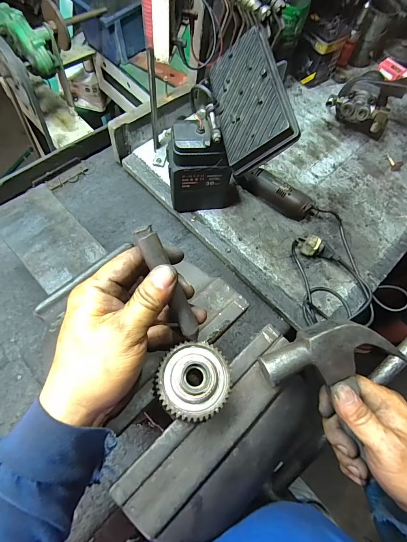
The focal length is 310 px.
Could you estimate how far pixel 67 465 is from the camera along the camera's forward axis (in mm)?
208

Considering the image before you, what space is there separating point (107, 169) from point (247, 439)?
2.095ft

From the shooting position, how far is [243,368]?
285 millimetres

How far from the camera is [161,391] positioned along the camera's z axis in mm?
241

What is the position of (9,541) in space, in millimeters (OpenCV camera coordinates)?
(-123, 171, 193)

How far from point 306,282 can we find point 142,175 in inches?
16.47

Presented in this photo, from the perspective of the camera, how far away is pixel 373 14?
779mm

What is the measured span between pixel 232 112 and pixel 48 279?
35.8cm

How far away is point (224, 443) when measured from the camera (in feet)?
0.86

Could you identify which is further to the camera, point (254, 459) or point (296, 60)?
point (296, 60)

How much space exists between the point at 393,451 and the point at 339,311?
0.37 m

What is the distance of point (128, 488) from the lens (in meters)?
0.24

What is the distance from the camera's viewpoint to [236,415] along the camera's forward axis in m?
0.27

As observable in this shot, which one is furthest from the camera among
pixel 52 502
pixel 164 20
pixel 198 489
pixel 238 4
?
pixel 238 4

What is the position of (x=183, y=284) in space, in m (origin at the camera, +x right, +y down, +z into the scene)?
(-0.016, 0.011, 0.251)

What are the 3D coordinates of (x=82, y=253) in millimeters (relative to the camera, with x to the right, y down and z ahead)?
(-178, -26, 449)

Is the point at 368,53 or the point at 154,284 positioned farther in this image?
the point at 368,53

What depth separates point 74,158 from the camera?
2.232ft

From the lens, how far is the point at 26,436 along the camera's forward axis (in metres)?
0.20

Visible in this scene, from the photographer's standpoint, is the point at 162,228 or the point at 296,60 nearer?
the point at 162,228

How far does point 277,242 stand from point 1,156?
2155 mm

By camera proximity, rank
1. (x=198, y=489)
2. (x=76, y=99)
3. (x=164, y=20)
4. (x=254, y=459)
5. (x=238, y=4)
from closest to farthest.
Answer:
(x=198, y=489)
(x=254, y=459)
(x=164, y=20)
(x=238, y=4)
(x=76, y=99)

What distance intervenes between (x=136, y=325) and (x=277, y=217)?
513mm
